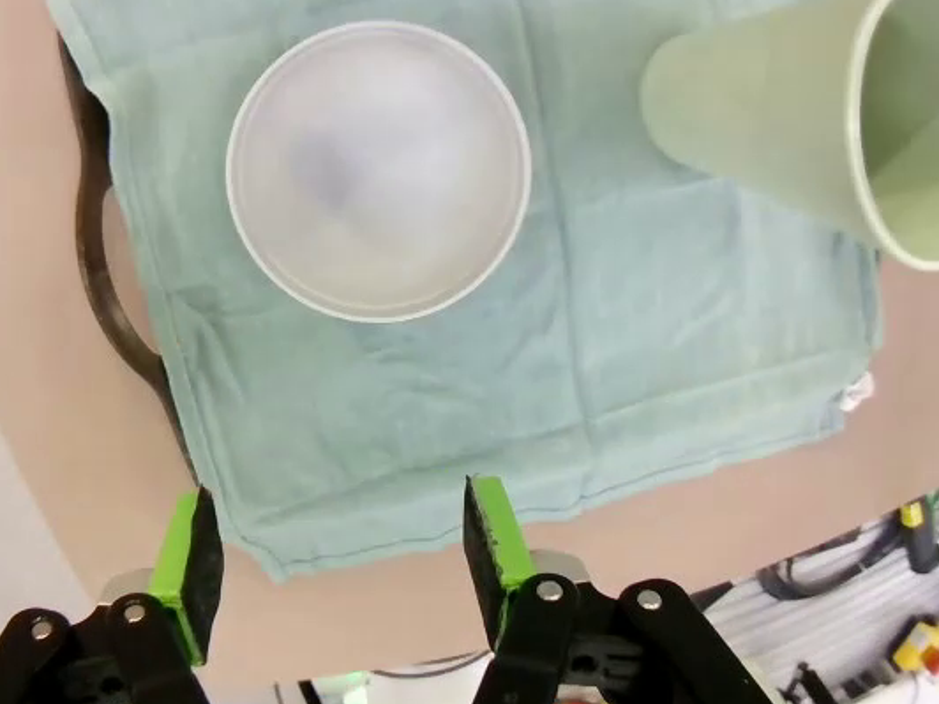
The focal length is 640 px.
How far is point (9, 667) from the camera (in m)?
0.077
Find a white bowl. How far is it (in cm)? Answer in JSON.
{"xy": [380, 159], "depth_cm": 27.8}
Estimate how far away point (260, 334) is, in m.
0.309
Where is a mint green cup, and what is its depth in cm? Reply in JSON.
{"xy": [823, 101], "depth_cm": 13.4}
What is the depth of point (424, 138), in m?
0.276
